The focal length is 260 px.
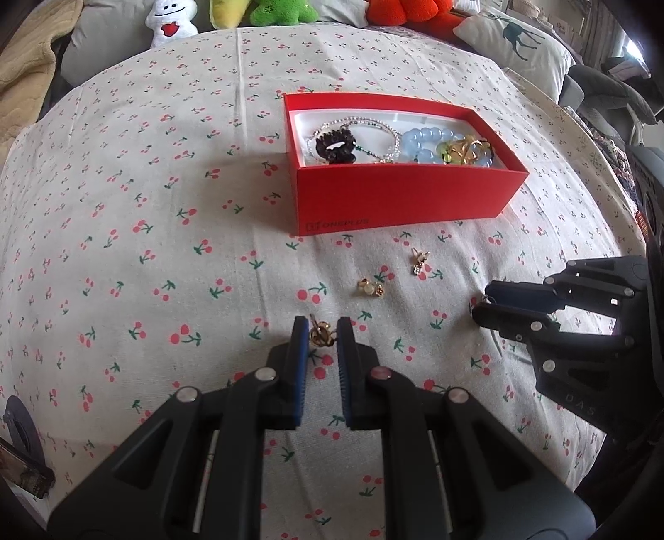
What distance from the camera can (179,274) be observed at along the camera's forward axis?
0.137 meters

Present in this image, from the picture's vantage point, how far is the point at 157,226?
0.150 metres

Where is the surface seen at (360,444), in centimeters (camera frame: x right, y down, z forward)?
(2.0, 9.1, 10.2)

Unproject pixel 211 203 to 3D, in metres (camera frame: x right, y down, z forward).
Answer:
(-0.076, -0.041, 0.163)

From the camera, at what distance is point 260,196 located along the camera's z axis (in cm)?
17.4

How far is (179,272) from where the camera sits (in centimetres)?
13.7

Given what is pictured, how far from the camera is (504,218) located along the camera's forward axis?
187mm

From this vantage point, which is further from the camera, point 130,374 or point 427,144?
point 427,144

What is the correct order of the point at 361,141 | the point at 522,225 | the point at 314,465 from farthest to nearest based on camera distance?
the point at 522,225 > the point at 361,141 > the point at 314,465

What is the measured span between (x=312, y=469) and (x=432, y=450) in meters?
0.079

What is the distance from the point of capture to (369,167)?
12.4 centimetres

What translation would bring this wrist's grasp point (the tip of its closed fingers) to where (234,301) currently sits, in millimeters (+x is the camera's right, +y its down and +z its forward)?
(-48, -13, 5)

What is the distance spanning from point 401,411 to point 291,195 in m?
0.156

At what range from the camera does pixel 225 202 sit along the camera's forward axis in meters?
0.165

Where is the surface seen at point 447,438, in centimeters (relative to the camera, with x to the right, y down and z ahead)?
(3.7, 5.1, 5.4)

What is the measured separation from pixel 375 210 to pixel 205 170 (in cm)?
13.3

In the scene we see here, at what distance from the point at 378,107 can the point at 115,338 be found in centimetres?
25.3

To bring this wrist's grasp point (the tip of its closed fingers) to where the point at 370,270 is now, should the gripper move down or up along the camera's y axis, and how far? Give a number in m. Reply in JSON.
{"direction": "up", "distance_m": 0.030}

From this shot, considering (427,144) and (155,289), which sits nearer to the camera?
(155,289)

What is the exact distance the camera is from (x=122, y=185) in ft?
0.545

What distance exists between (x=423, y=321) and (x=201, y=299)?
13.1 cm

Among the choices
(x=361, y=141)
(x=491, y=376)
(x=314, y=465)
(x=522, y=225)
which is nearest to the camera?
(x=314, y=465)

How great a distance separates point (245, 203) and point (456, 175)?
14.0cm

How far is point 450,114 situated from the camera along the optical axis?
0.608 feet

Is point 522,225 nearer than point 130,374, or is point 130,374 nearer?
point 130,374

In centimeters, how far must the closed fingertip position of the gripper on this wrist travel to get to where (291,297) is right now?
2.5

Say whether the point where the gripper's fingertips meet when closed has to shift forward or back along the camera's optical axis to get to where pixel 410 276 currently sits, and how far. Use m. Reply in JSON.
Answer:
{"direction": "forward", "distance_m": 0.026}
